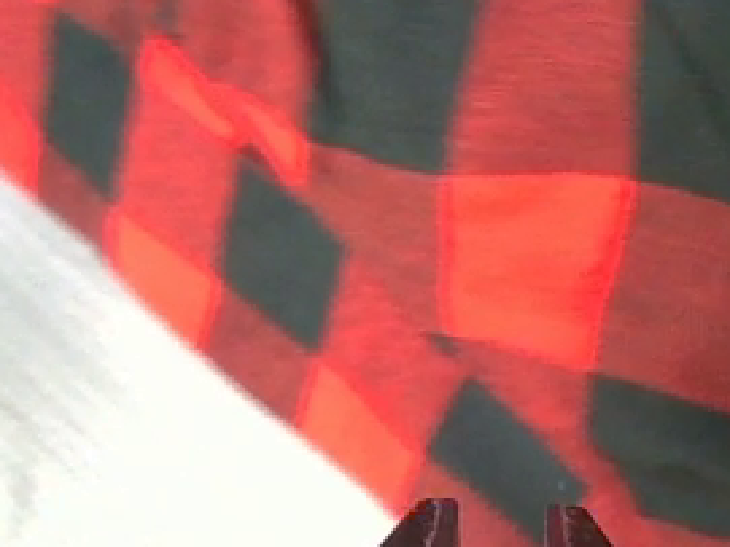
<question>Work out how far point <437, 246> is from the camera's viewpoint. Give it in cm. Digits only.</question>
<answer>22.4</answer>
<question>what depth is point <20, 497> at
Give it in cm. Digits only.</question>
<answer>40.0</answer>
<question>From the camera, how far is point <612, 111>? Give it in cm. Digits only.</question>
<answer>19.0</answer>
